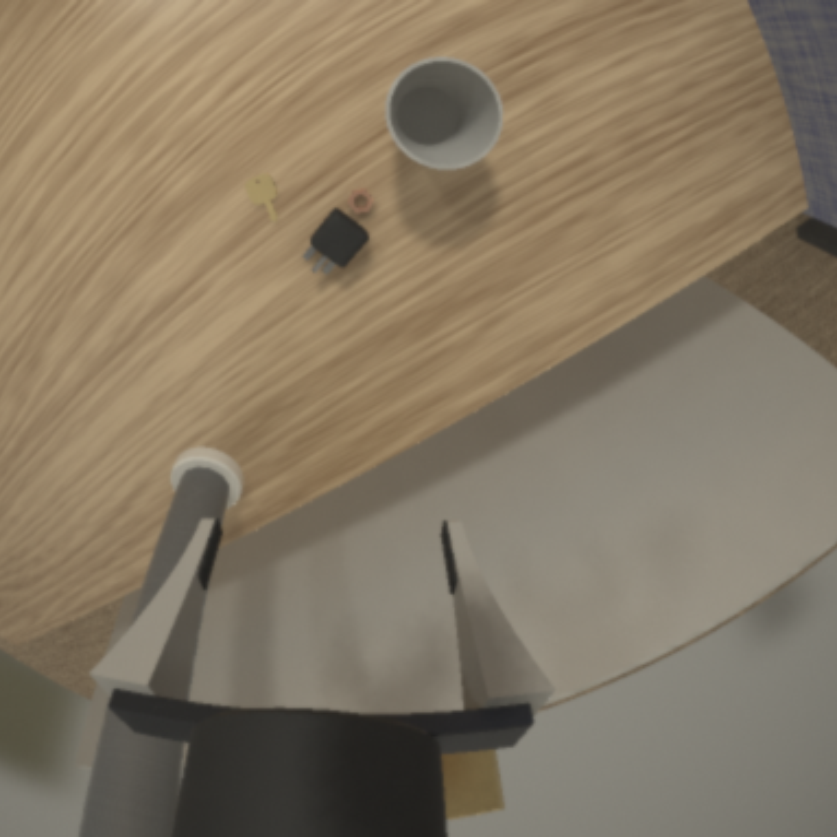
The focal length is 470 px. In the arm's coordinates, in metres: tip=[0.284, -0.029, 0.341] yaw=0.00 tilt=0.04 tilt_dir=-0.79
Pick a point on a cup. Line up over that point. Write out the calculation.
Cup: pixel (444, 112)
Where the gripper would land: (339, 265)
Offset right in the image ≈ 0.090 m
Offset up in the image ≈ 0.134 m
Image right, in the arm's axes = (cos(yaw), sin(yaw)) = (cos(0.00), sin(0.00)) = (1.000, 0.000)
Image up, in the arm's axes = (-sin(yaw), cos(yaw)) = (0.000, 1.000)
Move = offset right * image right + offset up * image up = 0.090 * (1.000, 0.000) + 0.134 * (0.000, 1.000) = (0.090, 0.134) m
Target = tip + move = (0.284, -0.029) + (0.090, 0.134) = (0.374, 0.105) m
Length of the move = sqrt(0.090^2 + 0.134^2) = 0.161 m
Already lined up (within 0.02 m)? 0.161 >= 0.02, so no
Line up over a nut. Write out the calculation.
Nut: pixel (363, 208)
Where the gripper would land: (339, 265)
Offset right in the image ≈ 0.021 m
Offset up in the image ≈ 0.046 m
Image right, in the arm's axes = (cos(yaw), sin(yaw)) = (cos(0.00), sin(0.00)) = (1.000, 0.000)
Image up, in the arm's axes = (-sin(yaw), cos(yaw)) = (0.000, 1.000)
Move = offset right * image right + offset up * image up = 0.021 * (1.000, 0.000) + 0.046 * (0.000, 1.000) = (0.021, 0.046) m
Target = tip + move = (0.284, -0.029) + (0.021, 0.046) = (0.305, 0.017) m
Length of the move = sqrt(0.021^2 + 0.046^2) = 0.051 m
Already lined up (within 0.02 m)? 0.051 >= 0.02, so no
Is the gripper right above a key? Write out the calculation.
Key: pixel (263, 193)
Where the gripper would land: (339, 265)
Offset right in the image ≈ -0.066 m
Offset up in the image ≈ 0.062 m
Image right, in the arm's axes = (cos(yaw), sin(yaw)) = (cos(0.00), sin(0.00)) = (1.000, 0.000)
Image up, in the arm's axes = (-sin(yaw), cos(yaw)) = (0.000, 1.000)
Move = offset right * image right + offset up * image up = -0.066 * (1.000, 0.000) + 0.062 * (0.000, 1.000) = (-0.066, 0.062) m
Target = tip + move = (0.284, -0.029) + (-0.066, 0.062) = (0.218, 0.033) m
Length of the move = sqrt((-0.066)^2 + 0.062^2) = 0.091 m
Lined up (within 0.02 m)? 0.091 >= 0.02, so no
